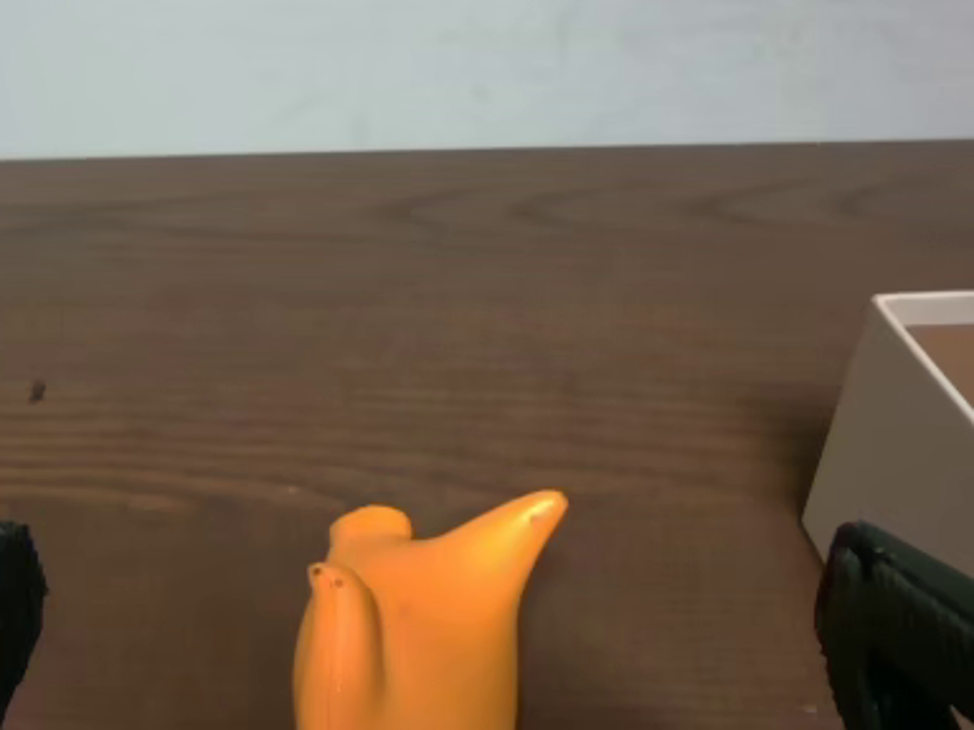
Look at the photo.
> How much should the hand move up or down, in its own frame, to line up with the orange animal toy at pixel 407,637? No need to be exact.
down: 0.09 metres
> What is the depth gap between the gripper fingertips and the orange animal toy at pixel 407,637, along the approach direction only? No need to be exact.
0.07 metres
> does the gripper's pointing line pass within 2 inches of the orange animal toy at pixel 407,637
no
